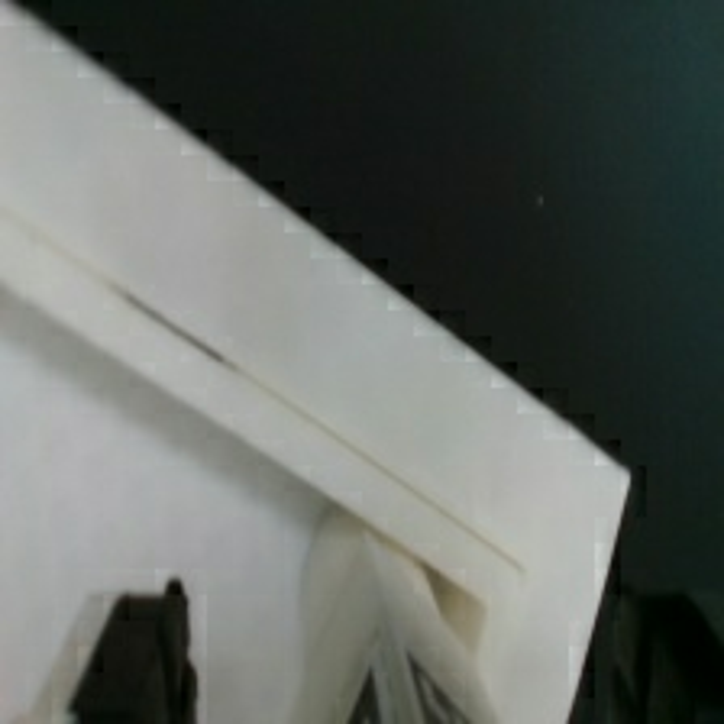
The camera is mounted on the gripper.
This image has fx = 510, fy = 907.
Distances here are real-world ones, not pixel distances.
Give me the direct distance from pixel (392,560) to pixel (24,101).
85mm
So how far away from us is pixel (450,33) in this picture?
130mm
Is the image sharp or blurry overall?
Somewhat blurry
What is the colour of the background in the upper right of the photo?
Very dark, nearly black
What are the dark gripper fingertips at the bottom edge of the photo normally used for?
They are normally used for grasping and holding objects.
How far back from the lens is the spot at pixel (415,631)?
94mm
